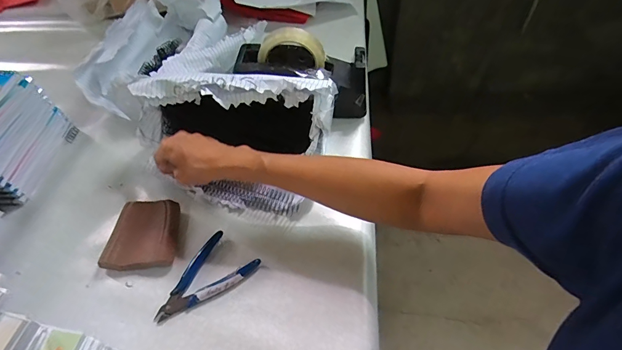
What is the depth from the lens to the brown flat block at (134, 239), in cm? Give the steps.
Opposite edges: (102, 251), (177, 251)
True size across the view ≈ 9.5 cm
Size in the image = 177 - 102 = 75 px
Focal length ≈ 370 px
Distance from the camera = focal length * true size / size in the image = 370 * 9.5 / 75 = 46.9 cm
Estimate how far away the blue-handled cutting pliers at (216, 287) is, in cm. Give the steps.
Opposite edges: (222, 235), (153, 318)
True size across the view ≈ 12.6 cm
Size in the image = sqrt((222 - 153)^2 + (318 - 235)^2) = 108 px
Distance from the camera = focal length * true size / size in the image = 370 * 12.6 / 108 = 43.2 cm
